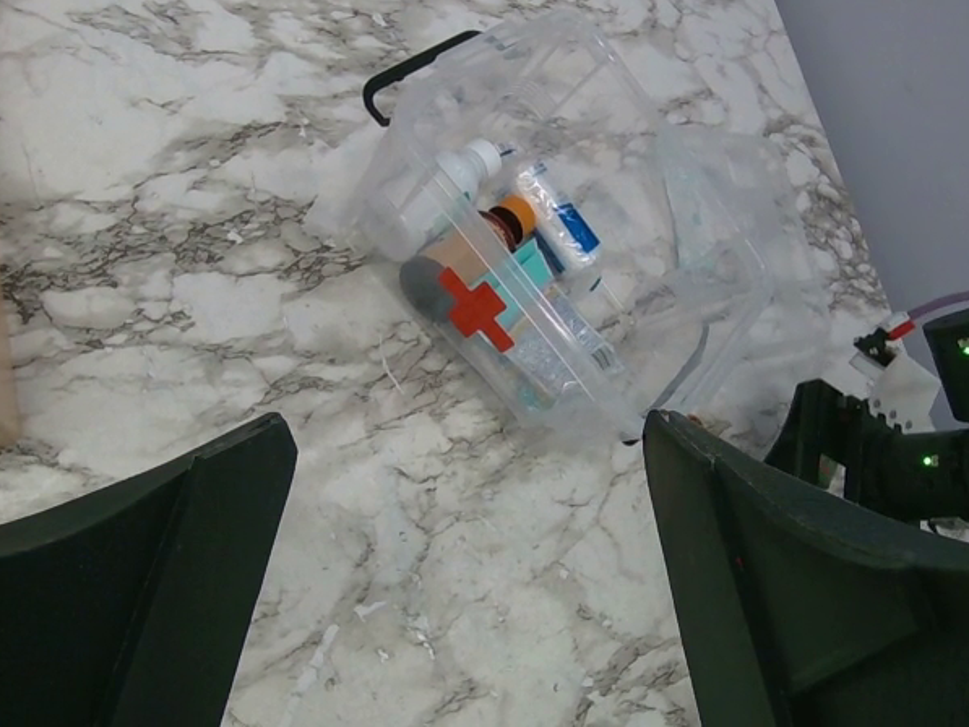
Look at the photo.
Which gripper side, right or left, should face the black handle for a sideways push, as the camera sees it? Left.
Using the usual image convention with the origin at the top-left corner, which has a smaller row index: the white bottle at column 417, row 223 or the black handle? The black handle.
